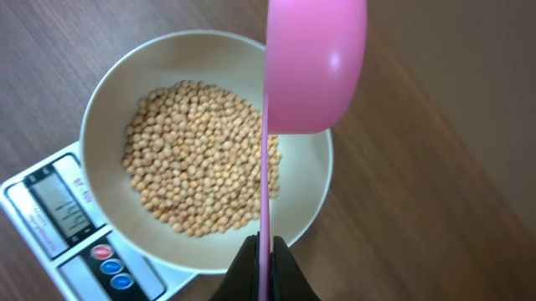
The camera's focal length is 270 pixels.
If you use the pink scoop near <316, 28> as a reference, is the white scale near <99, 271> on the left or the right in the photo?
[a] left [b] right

[a] left

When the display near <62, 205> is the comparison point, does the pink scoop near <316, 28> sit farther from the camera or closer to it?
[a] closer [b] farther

[a] closer

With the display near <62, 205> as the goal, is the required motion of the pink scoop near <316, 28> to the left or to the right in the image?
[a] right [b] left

[b] left

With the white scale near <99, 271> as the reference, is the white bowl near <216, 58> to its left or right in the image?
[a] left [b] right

[b] right

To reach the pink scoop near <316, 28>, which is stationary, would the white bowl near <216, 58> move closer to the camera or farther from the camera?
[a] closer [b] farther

[a] closer

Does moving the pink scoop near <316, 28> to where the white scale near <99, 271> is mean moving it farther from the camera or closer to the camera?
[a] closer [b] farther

[b] farther

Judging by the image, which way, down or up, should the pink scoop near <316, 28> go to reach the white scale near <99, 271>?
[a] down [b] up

[a] down

